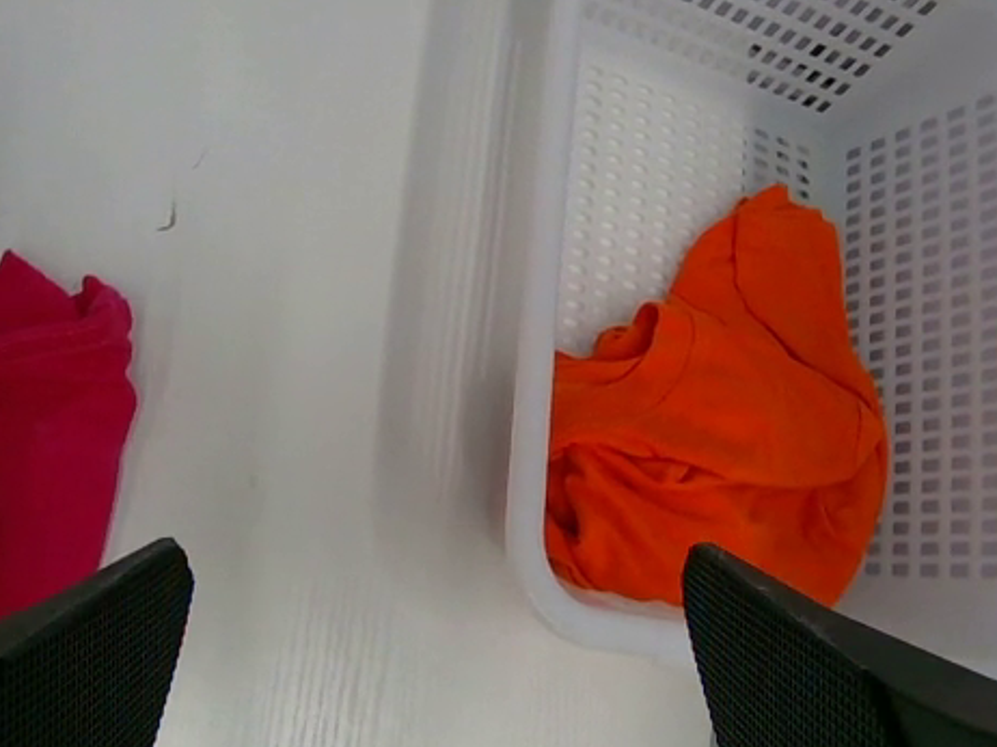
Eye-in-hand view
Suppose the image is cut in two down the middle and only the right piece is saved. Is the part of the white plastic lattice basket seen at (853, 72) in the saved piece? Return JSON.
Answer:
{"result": "yes"}
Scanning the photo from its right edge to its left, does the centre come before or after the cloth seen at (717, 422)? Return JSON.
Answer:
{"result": "after"}
